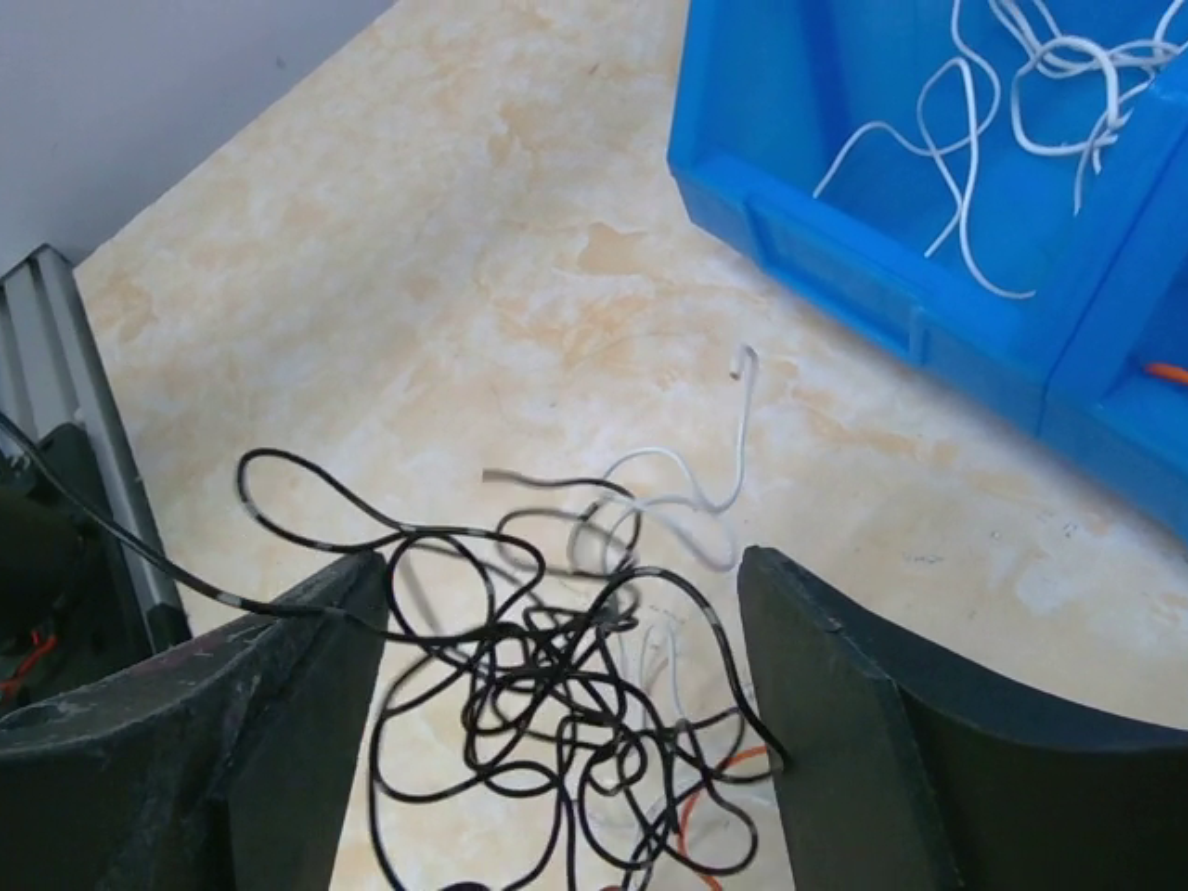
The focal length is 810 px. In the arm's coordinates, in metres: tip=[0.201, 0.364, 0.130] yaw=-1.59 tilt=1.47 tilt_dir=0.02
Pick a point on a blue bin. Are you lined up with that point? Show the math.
Blue bin: pixel (1175, 273)
Spot straight below the gripper: (714, 724)
Gap right in the picture ~ 0.125 m
Gap up in the picture ~ 0.058 m
Picture right, in the arm's axes = (cos(yaw), sin(yaw)) = (cos(-1.59), sin(-1.59)) = (-0.019, -1.000)
Picture up, in the arm's axes = (-sin(yaw), cos(yaw)) = (1.000, -0.019)
Move = gap right * picture right + gap up * picture up = 0.125 * (-0.019, -1.000) + 0.058 * (1.000, -0.019) = (0.056, -0.126) m
Target = tip + move = (0.201, 0.364) + (0.056, -0.126) = (0.257, 0.238) m
Length of the move = sqrt(0.056**2 + (-0.126)**2) = 0.138 m
Lined up (within 0.02 m)? 0.138 >= 0.02, so no
